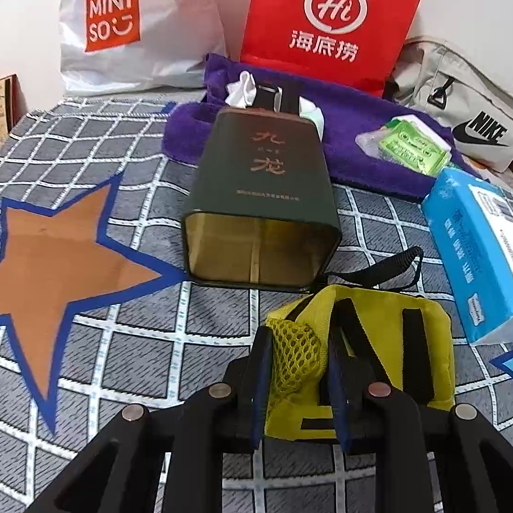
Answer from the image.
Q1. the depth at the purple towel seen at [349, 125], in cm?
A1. 35.1 centimeters, roughly.

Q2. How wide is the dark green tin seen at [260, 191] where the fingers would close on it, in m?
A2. I'd estimate 0.073 meters.

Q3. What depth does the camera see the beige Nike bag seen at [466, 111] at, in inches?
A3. Looks like 14.6 inches.

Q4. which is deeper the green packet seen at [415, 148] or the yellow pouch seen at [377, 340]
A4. The green packet, I'd say.

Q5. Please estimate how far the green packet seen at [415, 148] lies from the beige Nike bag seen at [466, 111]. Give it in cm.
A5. 21.7 centimeters or so.

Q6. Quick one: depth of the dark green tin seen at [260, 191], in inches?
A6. The dark green tin seen at [260, 191] sits about 5.4 inches away.

